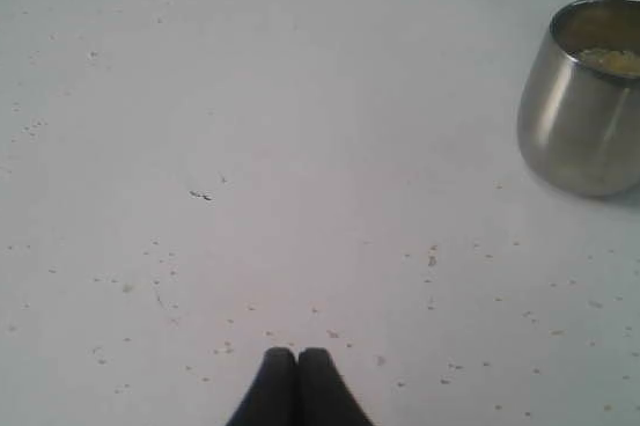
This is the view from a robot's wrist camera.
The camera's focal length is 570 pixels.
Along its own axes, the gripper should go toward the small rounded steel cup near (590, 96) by 13 centimetres right and 4 centimetres up.
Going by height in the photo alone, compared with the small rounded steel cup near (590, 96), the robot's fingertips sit lower.
